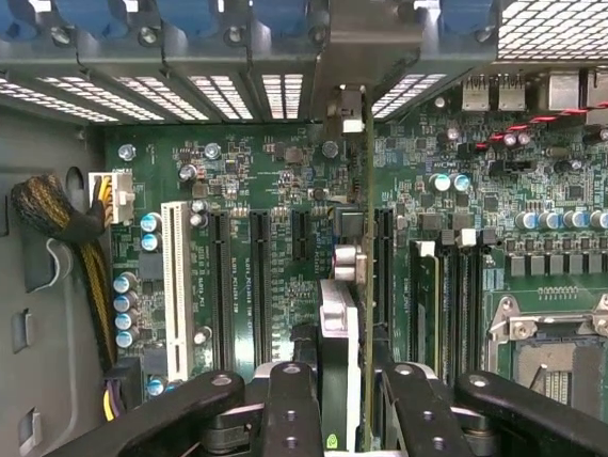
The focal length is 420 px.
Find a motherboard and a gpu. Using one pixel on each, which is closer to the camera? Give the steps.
Motherboard: pixel (294, 159), depth ≈ 21.0 cm
Gpu: pixel (341, 340), depth ≈ 12.1 cm
Comparison: 12.1 < 21.0
Closer: gpu
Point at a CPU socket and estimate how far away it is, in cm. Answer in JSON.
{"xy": [555, 340], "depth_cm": 22.0}
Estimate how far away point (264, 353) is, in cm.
21.4
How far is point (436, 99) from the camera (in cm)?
20.1
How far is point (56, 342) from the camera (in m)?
0.172
